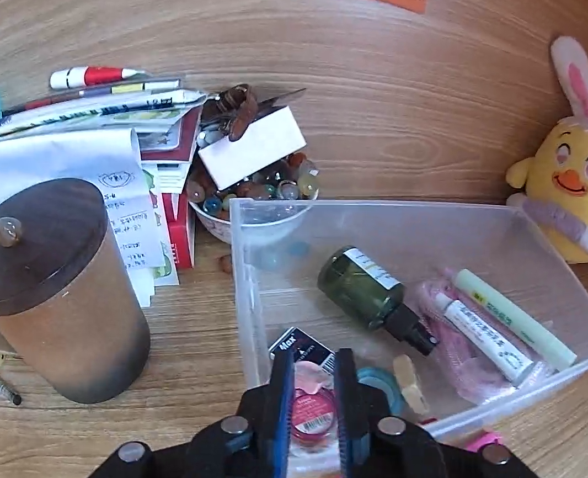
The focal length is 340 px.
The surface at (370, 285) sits 0.22 metres from the camera.
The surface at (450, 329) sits 0.21 metres from the camera.
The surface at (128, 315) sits 0.17 metres from the camera.
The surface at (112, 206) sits 0.19 metres from the camera.
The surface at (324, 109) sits 0.30 metres from the camera.
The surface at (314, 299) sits 0.25 metres from the camera.
